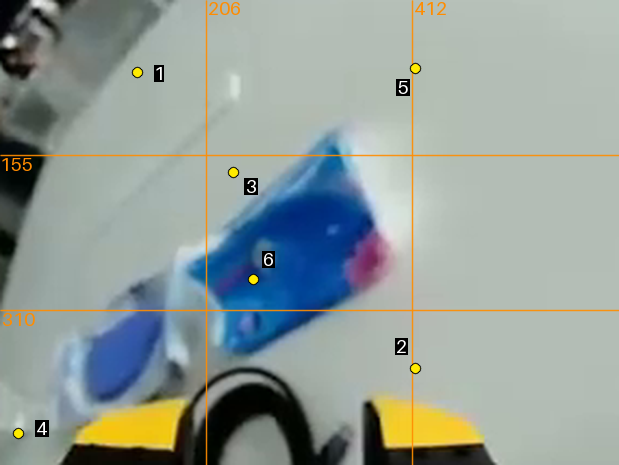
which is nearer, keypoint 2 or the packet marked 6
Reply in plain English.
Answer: Going with keypoint 2.
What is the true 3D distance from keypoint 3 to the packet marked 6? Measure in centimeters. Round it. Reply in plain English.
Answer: Just about 13cm.
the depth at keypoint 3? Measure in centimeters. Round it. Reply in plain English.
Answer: Looks like 38cm.
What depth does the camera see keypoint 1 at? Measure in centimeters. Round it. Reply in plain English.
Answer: Its depth is about 79cm.
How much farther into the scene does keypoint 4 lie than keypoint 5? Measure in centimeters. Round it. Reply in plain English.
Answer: Keypoint 4 is farther by 20cm.
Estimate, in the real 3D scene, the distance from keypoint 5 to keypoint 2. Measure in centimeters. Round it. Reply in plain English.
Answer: They're about 19cm apart.
